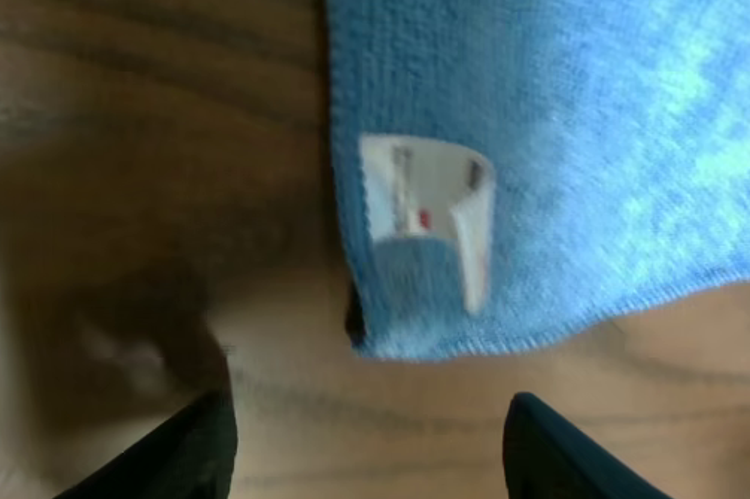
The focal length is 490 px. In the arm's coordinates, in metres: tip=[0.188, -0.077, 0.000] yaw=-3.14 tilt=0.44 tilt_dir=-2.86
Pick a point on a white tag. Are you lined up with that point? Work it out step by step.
White tag: pixel (430, 178)
Where the gripper would land: (336, 379)
Gap right in the image ≈ 0.016 m
Gap up in the image ≈ 0.045 m
Image right, in the arm's axes = (cos(yaw), sin(yaw)) = (cos(-3.14), sin(-3.14)) = (-1.000, -0.002)
Image up, in the arm's axes = (-sin(yaw), cos(yaw)) = (0.002, -1.000)
Move = gap right * image right + gap up * image up = 0.016 * (-1.000, -0.002) + 0.045 * (0.002, -1.000) = (-0.016, -0.045) m
New position = tip + move = (0.188, -0.077) + (-0.016, -0.045) = (0.172, -0.122) m
Distance to move = sqrt((-0.016)^2 + (-0.045)^2) = 0.048 m
Lined up (within 0.02 m)? 0.048 >= 0.02, so no
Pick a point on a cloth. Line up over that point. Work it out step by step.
Cloth: pixel (638, 90)
Where the gripper would land: (336, 379)
Gap right in the image ≈ 0.070 m
Gap up in the image ≈ 0.061 m
Image right, in the arm's axes = (cos(yaw), sin(yaw)) = (cos(-3.14), sin(-3.14)) = (-1.000, -0.002)
Image up, in the arm's axes = (-sin(yaw), cos(yaw)) = (0.002, -1.000)
Move = gap right * image right + gap up * image up = 0.070 * (-1.000, -0.002) + 0.061 * (0.002, -1.000) = (-0.070, -0.061) m
New position = tip + move = (0.188, -0.077) + (-0.070, -0.061) = (0.118, -0.138) m
Distance to move = sqrt((-0.070)^2 + (-0.061)^2) = 0.093 m
Lined up to begin with (within 0.02 m)? 0.093 >= 0.02, so no
